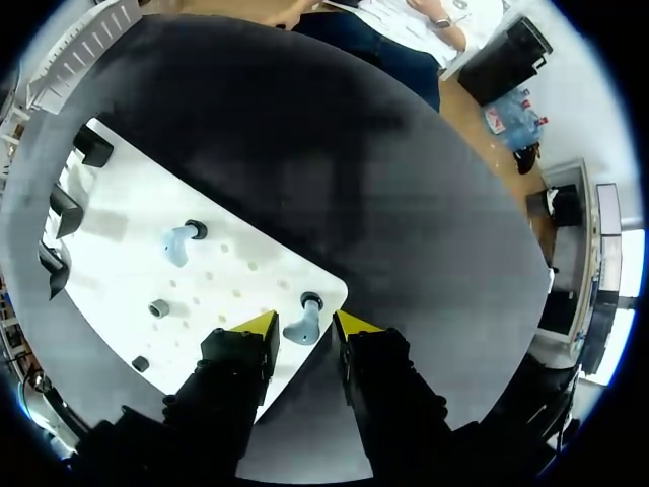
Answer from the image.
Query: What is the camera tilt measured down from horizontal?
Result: Approx. 79°
